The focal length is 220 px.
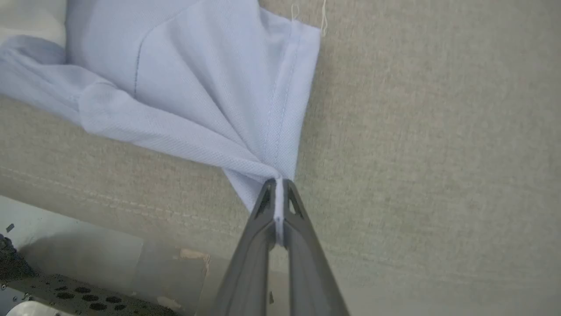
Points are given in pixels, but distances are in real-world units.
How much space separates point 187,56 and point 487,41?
24.4 cm

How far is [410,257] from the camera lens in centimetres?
14.0

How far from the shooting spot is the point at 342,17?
16.2 centimetres

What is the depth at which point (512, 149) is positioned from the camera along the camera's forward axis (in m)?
0.15

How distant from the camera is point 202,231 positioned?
0.466 ft

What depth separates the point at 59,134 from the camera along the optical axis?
145 mm

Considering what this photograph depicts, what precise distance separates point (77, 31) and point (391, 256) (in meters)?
0.27

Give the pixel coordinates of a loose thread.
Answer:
(324, 18)

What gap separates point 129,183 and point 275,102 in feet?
0.37

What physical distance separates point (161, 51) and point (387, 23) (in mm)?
169

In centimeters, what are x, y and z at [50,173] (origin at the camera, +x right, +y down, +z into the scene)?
(-16.0, 1.2, 14.4)

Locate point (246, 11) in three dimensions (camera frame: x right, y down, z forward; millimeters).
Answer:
(-23, -101, 149)

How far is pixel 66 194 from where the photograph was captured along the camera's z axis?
141mm

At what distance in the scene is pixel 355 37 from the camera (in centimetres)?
15.9

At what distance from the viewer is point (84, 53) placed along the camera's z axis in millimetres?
145
